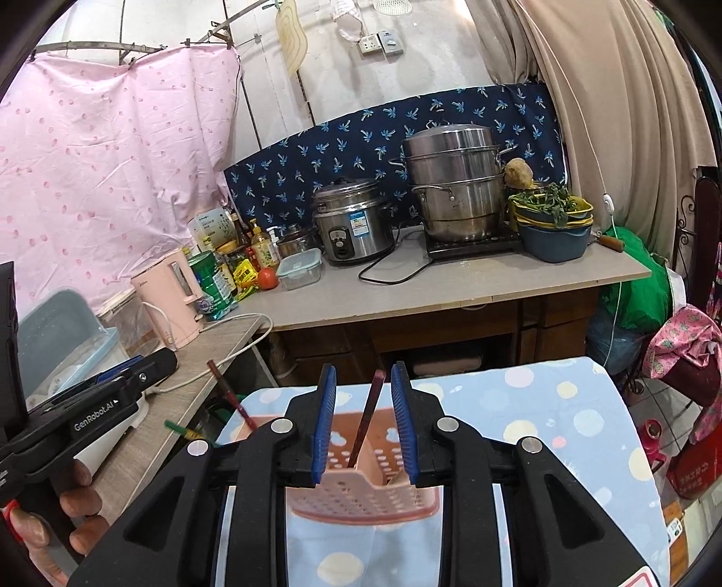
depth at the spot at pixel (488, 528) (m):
0.040
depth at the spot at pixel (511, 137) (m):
0.809
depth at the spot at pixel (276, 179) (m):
1.093
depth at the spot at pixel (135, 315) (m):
0.559
